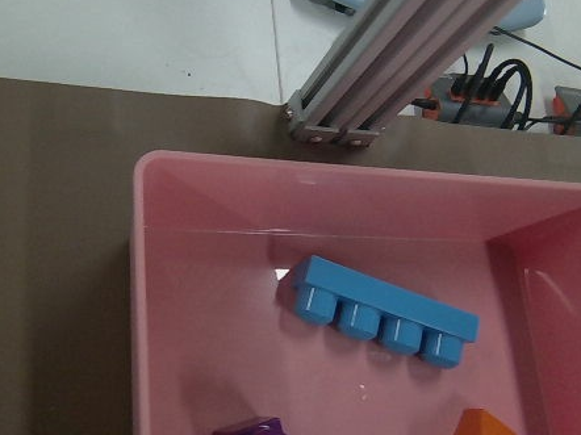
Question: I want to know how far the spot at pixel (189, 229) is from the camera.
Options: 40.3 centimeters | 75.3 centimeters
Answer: 40.3 centimeters

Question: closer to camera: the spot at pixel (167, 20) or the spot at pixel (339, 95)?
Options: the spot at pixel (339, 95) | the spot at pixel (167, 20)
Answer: the spot at pixel (339, 95)

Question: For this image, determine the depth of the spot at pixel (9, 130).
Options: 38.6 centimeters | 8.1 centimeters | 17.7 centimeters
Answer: 38.6 centimeters

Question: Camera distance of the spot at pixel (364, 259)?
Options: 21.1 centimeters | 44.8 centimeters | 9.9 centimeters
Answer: 44.8 centimeters

